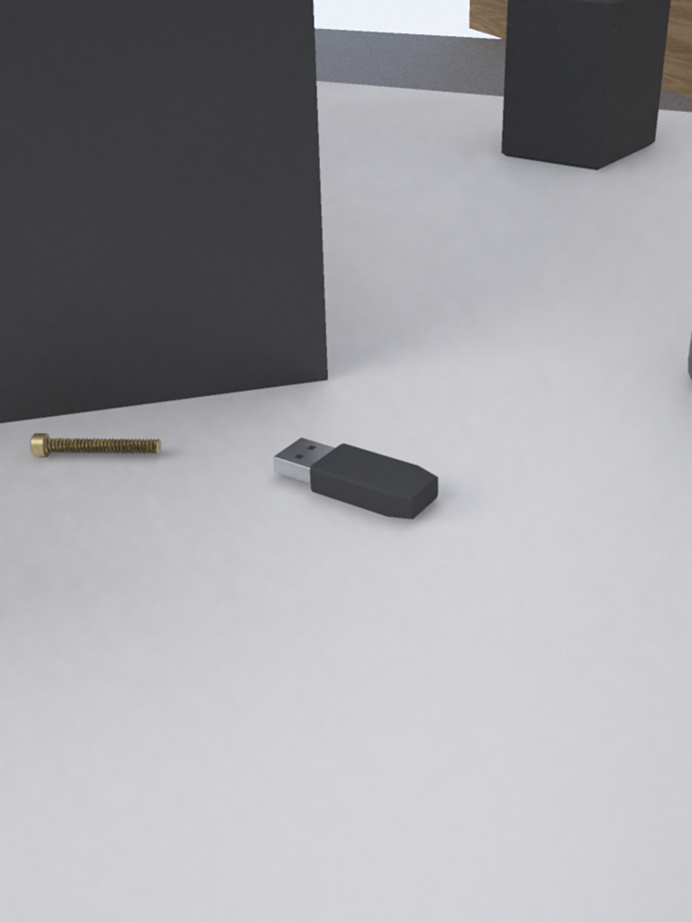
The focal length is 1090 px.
<question>So how far away from us is the bolt located at <90, 445> in this picture?</question>
<answer>28.0 centimetres</answer>
<question>How much distance separates the camera from the plug located at <359, 477>?</question>
<answer>25.5 centimetres</answer>
<question>I'd like the distance from the camera to the spot at pixel <641, 138>.</question>
<answer>53.6 centimetres</answer>
<question>Between the spot at pixel <62, 22> and the spot at pixel <284, 338>, which is nearer the lens?</question>
<answer>The spot at pixel <62, 22></answer>
<question>For this image, determine the depth of the spot at pixel <322, 38>.</question>
<answer>485.8 centimetres</answer>
<question>What depth does the camera see the spot at pixel <31, 188> at?</question>
<answer>27.3 centimetres</answer>
